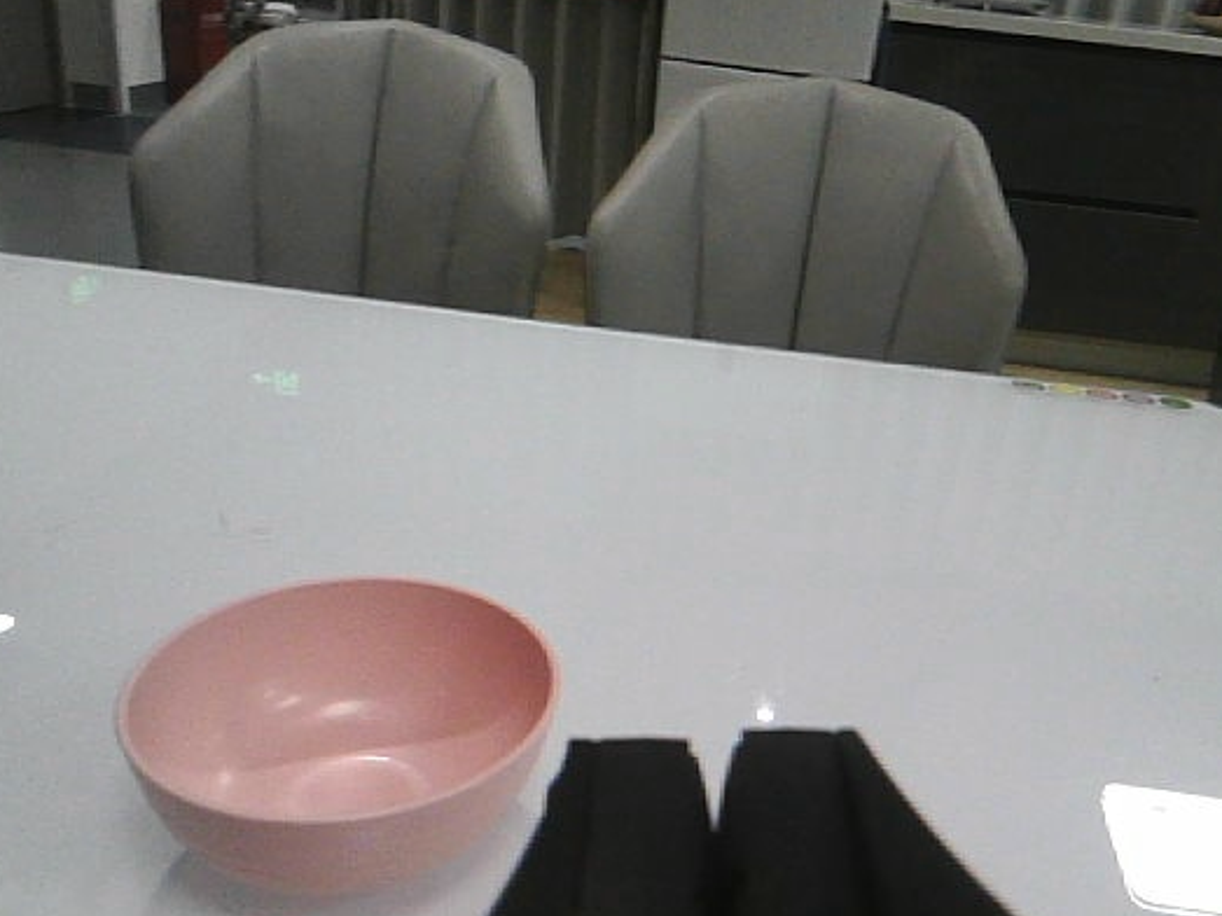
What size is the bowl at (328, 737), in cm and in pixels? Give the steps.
Real size ≈ 12.2 cm
Opposite edges: (120, 737), (543, 737)
Apparent size = 543 − 120 = 423 px
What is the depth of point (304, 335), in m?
0.84
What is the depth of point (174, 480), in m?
0.62
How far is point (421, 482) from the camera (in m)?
0.65
